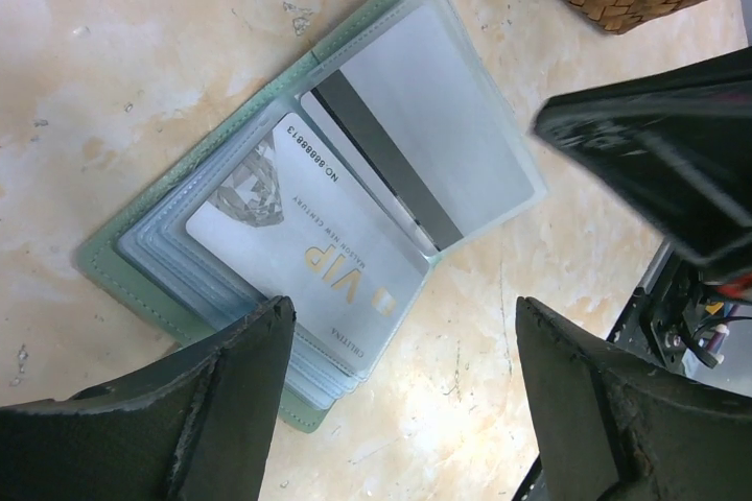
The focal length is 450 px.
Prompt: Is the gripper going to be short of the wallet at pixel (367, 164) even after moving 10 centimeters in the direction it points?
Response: Nope.

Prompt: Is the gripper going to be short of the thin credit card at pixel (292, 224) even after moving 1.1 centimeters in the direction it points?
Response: Yep.

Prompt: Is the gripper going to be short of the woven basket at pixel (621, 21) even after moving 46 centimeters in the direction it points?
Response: Nope.

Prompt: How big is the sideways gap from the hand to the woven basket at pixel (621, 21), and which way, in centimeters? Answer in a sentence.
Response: Taken left-right from the claw, the woven basket at pixel (621, 21) is located 13.3 centimeters right.

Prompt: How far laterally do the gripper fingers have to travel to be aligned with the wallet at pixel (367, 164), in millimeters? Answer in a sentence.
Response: The side-to-side move that centers the gripper on the wallet at pixel (367, 164) is 14 millimeters left.

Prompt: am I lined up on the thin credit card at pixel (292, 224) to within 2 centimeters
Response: Nope.

